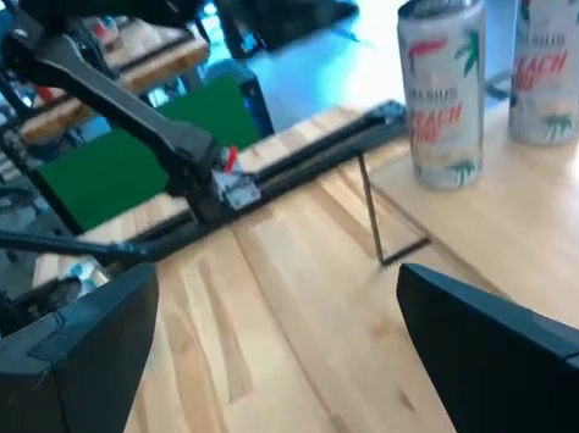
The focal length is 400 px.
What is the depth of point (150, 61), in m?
1.583
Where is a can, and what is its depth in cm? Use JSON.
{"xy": [441, 25], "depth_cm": 25.3}
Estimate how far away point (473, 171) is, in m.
0.339
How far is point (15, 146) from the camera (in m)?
1.596
